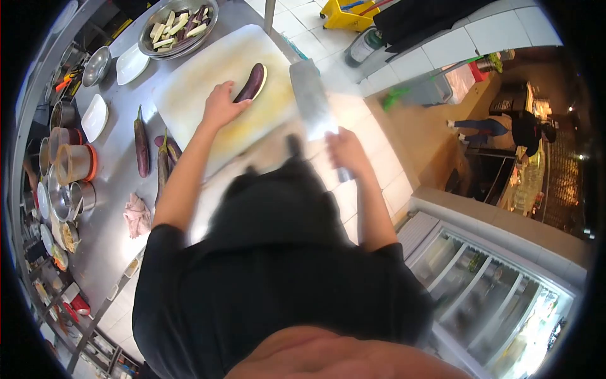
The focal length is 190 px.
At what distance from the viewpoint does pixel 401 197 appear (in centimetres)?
167.3

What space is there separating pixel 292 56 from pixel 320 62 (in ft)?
3.043

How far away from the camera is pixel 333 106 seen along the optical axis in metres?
1.351

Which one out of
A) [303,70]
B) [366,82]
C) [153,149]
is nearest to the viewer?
[303,70]

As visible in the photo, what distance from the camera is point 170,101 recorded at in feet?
1.412

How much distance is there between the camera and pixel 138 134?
0.408 meters

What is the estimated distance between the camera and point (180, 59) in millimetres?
399

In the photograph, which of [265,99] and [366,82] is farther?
[366,82]

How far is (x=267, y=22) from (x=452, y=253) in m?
1.889

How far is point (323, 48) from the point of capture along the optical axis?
1.302 metres

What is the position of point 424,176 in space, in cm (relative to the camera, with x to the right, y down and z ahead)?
(133.4, -13.6, 180.3)

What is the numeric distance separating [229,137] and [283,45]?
0.326 meters

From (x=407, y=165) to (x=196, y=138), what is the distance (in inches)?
72.53

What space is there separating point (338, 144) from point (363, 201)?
12.9cm

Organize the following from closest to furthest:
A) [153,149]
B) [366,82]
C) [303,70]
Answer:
1. [303,70]
2. [153,149]
3. [366,82]

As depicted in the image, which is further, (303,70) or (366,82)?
(366,82)

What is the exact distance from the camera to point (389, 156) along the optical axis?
156.8 centimetres

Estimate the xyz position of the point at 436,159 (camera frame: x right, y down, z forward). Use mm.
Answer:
(1584, -349, 1861)

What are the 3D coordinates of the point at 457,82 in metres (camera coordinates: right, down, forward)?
(1.526, -1.043, 1.201)

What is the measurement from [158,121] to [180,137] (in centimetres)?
10.4

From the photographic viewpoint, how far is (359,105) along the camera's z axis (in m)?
1.432

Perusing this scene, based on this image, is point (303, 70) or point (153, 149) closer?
point (303, 70)

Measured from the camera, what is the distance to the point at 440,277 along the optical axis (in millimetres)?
1009
